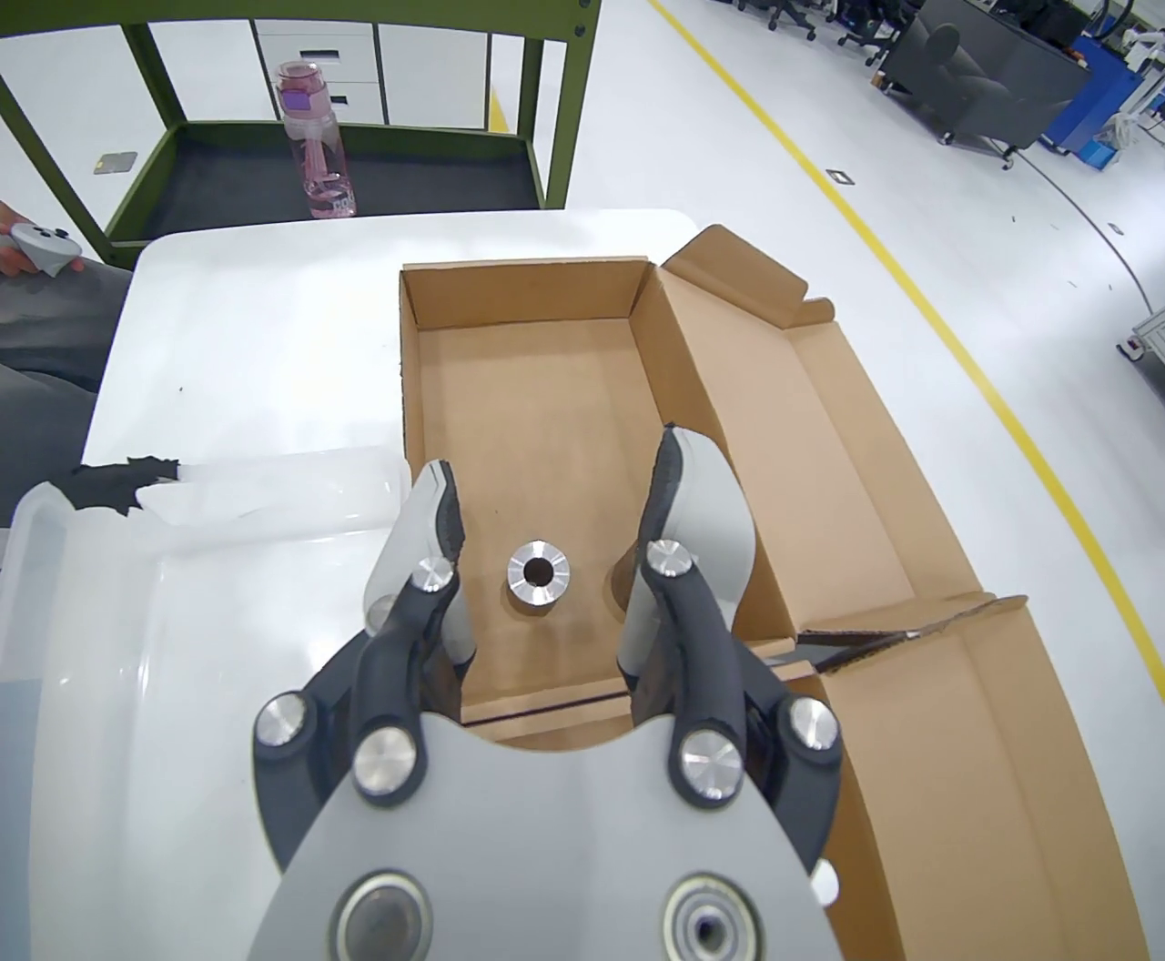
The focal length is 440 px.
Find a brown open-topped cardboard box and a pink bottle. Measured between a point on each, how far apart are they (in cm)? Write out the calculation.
Brown open-topped cardboard box: at (972, 839), depth ≈ 23.7 cm
Pink bottle: at (309, 118), depth ≈ 57.6 cm
Offset in the image plane ≈ 94.3 cm
Depth offset = 57.6 − 23.7 = 33.9 cm
Straight-line distance = √(offset in the image plane² + depth offset²) = √(94.3² + 33.9²) = 100.2 cm
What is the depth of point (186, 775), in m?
0.237
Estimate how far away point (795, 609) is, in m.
0.257
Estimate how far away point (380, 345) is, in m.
0.387
